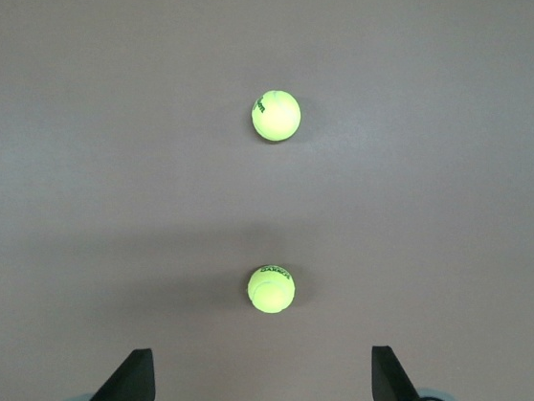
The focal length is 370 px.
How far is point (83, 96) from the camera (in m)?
0.53
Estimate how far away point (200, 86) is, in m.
0.54
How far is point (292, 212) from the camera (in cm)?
56.1
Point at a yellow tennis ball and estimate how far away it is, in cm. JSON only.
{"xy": [276, 112], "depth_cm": 48.6}
